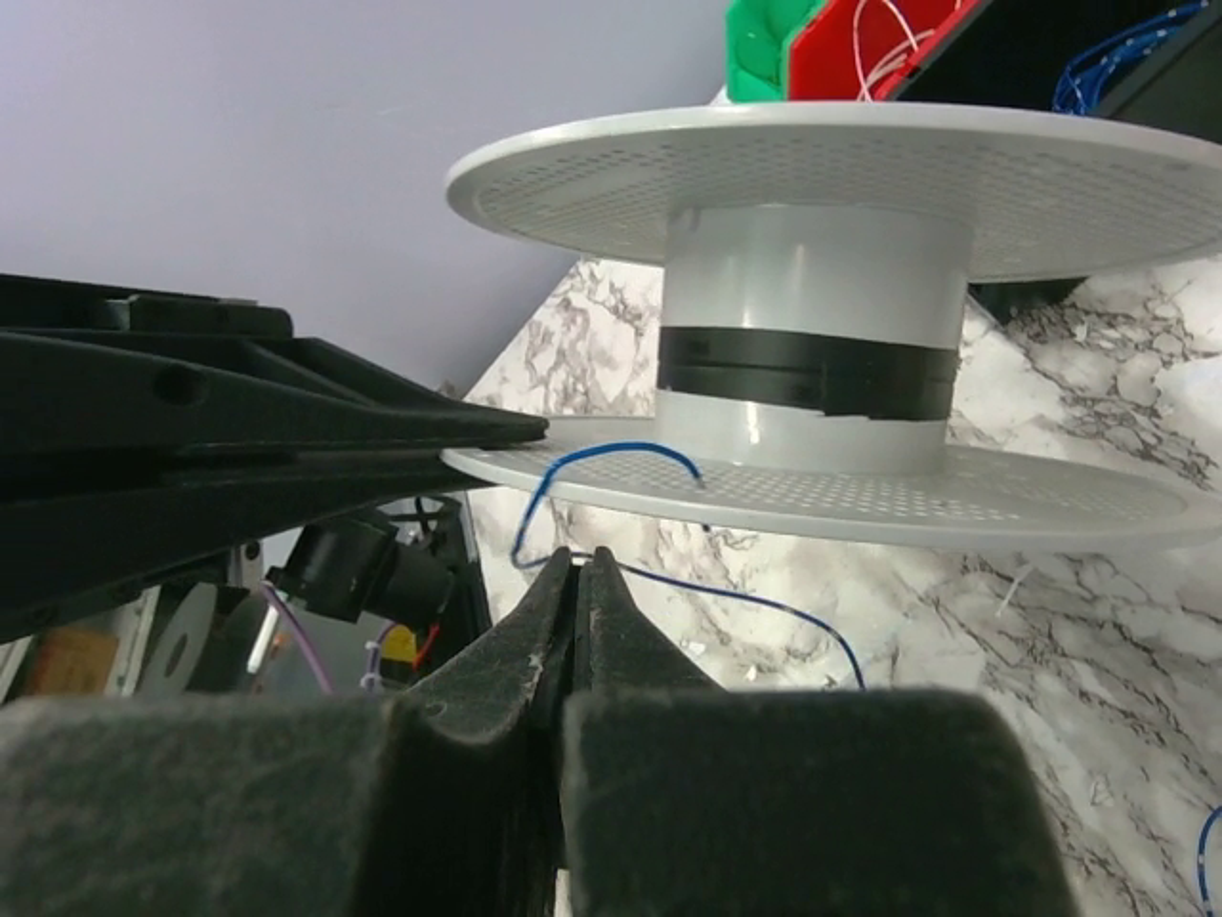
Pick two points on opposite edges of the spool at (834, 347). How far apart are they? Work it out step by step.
Actual span ≈ 6.5 cm
Opposite edges: (831, 535), (840, 103)
Apparent span = √((840 − 831)² + (535 − 103)²) = 432 px
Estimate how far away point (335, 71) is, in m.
0.64
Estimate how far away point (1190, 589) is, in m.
0.26
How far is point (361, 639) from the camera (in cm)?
71.8
